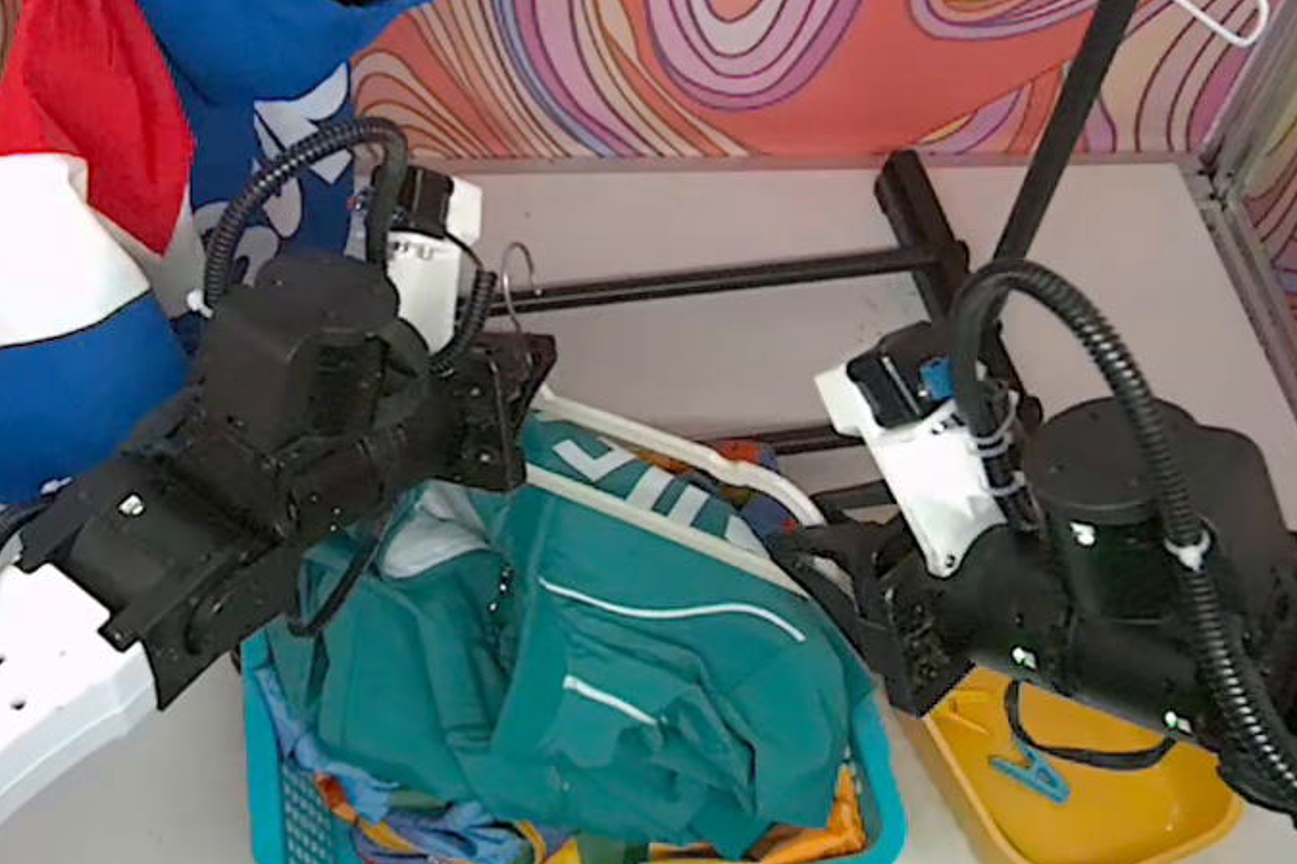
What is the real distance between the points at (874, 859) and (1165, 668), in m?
0.328
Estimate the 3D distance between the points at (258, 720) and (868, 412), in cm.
42.9
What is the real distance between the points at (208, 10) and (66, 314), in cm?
15.1
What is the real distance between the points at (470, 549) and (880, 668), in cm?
30.4
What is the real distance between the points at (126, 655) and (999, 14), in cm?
92.0
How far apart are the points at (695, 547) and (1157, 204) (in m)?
0.748
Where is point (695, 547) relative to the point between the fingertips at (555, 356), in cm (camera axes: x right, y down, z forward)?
6.8, 9.3, -2.7
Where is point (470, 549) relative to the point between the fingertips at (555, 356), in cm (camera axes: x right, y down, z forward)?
-4.5, 11.4, 8.8
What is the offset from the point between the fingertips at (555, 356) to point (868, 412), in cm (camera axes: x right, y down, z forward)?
11.6, 1.6, -17.1
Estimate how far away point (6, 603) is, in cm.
49.5
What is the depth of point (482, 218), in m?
0.653
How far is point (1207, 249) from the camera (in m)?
1.183
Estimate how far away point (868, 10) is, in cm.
115.1
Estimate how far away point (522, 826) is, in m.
0.796
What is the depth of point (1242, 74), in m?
1.204
